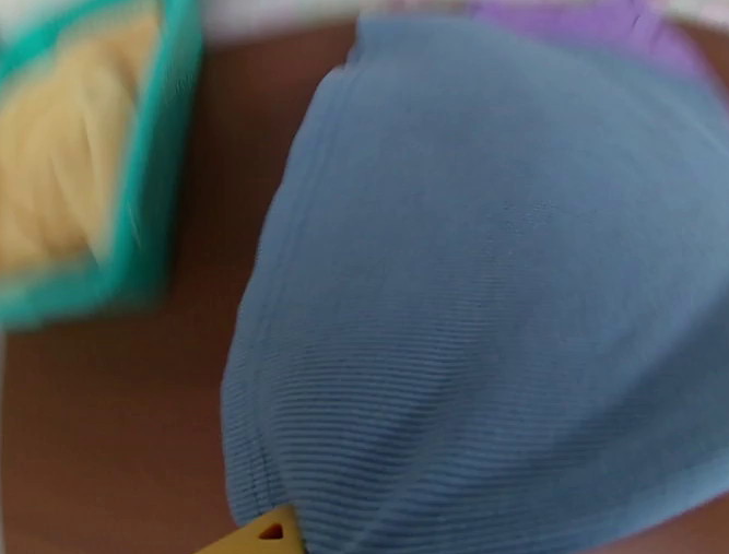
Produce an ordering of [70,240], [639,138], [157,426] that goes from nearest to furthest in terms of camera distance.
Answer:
1. [639,138]
2. [157,426]
3. [70,240]

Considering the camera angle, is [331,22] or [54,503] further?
[331,22]

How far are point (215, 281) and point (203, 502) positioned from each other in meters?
0.152

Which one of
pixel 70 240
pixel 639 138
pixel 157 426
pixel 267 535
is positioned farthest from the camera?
pixel 70 240

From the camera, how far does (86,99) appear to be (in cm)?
32.1

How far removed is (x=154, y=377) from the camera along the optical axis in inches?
11.38

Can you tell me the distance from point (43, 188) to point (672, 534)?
1.834 ft

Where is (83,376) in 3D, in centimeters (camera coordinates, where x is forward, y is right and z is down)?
(29.6, -21.2, 7.5)

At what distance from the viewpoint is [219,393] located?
0.905 ft

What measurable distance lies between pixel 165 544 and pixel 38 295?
0.593 feet

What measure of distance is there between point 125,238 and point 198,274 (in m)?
0.104

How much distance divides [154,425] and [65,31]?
40.6 cm

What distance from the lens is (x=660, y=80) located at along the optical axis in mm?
292

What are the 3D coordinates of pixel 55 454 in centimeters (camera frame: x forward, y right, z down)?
(27.4, -23.7, 13.7)

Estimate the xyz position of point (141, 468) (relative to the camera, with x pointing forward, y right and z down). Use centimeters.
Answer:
(26.6, -15.0, 13.0)

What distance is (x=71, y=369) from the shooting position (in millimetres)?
299

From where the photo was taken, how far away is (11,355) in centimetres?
31.1

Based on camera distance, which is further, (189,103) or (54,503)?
(189,103)

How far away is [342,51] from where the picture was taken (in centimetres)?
38.0

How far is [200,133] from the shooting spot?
1.196ft

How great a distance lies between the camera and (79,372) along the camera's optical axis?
0.298m
